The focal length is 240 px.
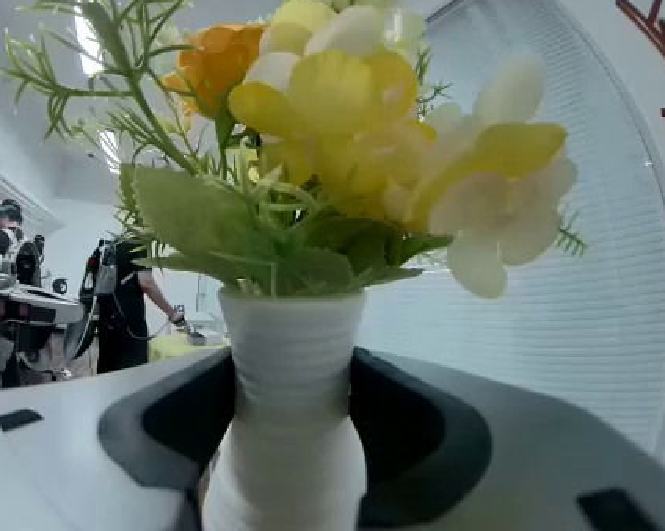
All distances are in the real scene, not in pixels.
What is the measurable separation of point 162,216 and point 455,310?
0.75 m

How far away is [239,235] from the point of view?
0.08 m

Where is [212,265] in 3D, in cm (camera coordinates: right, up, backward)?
(-4.5, -0.1, -8.2)

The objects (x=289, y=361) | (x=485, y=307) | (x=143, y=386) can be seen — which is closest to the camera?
(x=143, y=386)

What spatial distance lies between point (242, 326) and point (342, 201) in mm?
59

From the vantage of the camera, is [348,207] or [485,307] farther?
[485,307]

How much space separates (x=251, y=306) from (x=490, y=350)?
2.314 feet

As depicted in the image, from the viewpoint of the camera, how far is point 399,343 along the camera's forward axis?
31.93 inches

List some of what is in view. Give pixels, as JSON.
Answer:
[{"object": "white ribbed vase", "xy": [289, 456]}, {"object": "flowers", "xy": [336, 96]}]

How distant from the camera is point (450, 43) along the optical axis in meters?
0.60

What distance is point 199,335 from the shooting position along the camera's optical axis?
1500mm

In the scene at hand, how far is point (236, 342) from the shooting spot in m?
0.09

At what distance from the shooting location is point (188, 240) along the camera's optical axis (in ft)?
0.25

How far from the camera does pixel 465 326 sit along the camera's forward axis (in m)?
0.64

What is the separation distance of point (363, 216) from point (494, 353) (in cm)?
68.8

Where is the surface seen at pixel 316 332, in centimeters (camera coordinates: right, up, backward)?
(-0.6, -2.4, -8.5)

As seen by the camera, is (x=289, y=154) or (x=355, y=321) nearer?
(x=289, y=154)

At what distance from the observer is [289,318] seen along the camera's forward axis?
0.08 metres
